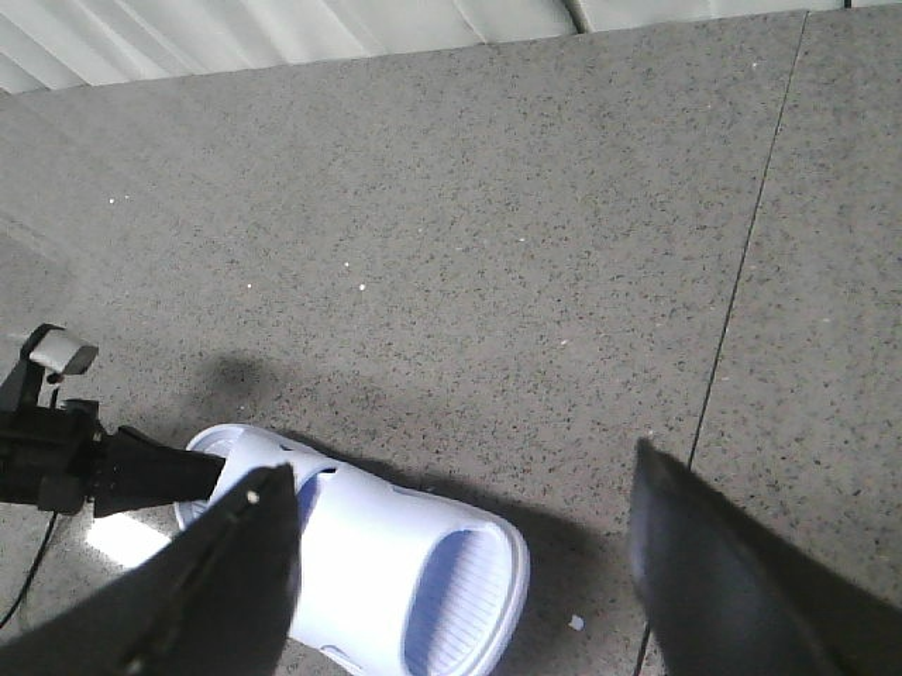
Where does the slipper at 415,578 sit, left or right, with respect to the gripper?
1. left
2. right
1. left

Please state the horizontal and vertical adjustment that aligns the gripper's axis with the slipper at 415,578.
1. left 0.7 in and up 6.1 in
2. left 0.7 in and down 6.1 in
2. left 0.7 in and down 6.1 in

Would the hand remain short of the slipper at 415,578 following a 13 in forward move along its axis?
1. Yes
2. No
2. No

